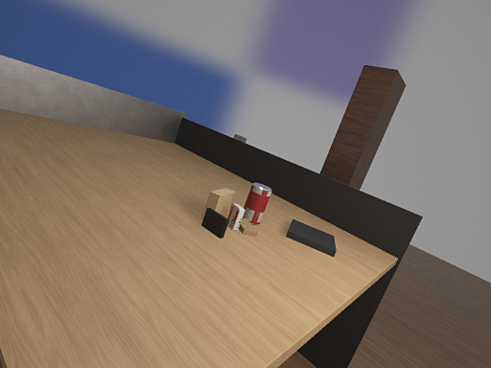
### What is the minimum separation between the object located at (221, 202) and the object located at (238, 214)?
About 2 cm.

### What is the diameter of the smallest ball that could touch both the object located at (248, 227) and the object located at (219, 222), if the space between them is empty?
About 9 cm.

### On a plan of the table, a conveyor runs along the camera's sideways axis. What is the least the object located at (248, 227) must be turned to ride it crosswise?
About 26 deg.

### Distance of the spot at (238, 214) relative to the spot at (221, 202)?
About 6 cm.

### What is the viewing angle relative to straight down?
About 79 deg.

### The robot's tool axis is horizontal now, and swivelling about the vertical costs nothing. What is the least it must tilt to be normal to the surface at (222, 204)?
About 0 deg.

